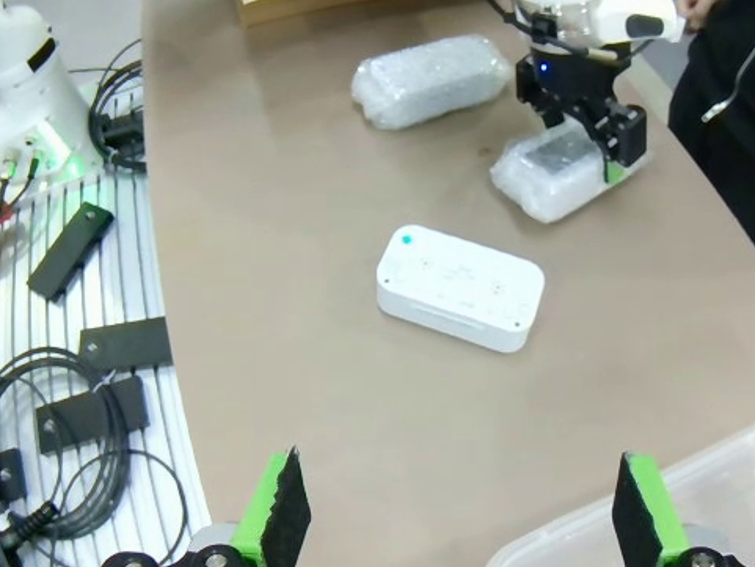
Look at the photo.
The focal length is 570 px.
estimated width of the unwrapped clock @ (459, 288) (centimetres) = 7.9
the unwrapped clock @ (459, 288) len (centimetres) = 13.3
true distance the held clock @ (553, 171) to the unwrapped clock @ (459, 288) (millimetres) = 151
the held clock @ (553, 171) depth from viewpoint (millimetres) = 511
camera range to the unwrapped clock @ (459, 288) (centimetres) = 46.1
